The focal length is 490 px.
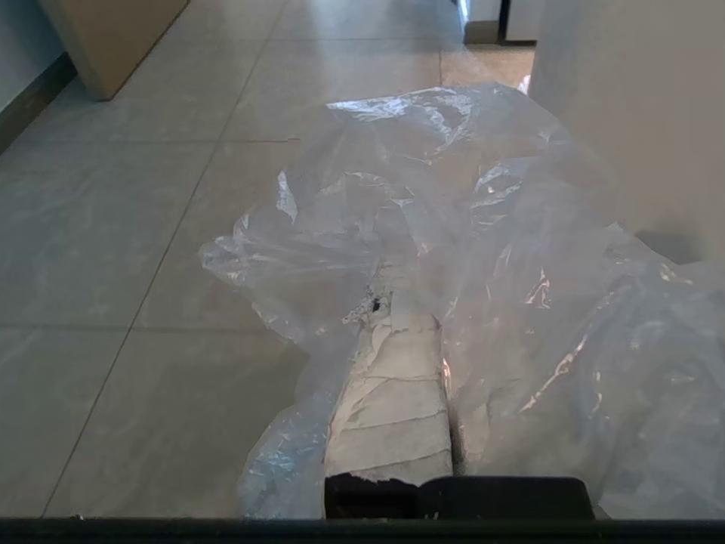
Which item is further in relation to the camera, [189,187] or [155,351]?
[189,187]

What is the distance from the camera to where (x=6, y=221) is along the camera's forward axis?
1.182 meters

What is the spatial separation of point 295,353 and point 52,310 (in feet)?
1.684

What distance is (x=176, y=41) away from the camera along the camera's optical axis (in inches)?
70.19

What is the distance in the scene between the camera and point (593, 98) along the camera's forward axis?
0.308 metres

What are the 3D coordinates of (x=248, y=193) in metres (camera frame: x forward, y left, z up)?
(1.186, 0.273, 0.188)

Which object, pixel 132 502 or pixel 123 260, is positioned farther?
pixel 123 260

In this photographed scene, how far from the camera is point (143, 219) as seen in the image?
3.787ft

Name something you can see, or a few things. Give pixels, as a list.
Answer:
- trash bag [475, 249]

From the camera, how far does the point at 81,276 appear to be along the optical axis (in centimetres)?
104.6

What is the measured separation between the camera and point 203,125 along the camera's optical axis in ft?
4.616

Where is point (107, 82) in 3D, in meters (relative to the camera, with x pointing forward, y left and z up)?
(1.504, 0.770, 0.572)

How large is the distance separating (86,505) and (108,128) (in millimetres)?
1072

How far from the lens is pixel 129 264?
1.060m

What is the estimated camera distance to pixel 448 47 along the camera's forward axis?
1.631 m

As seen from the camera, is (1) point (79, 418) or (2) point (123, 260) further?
(2) point (123, 260)

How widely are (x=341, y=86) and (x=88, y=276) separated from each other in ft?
2.935

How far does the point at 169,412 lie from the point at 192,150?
760 mm
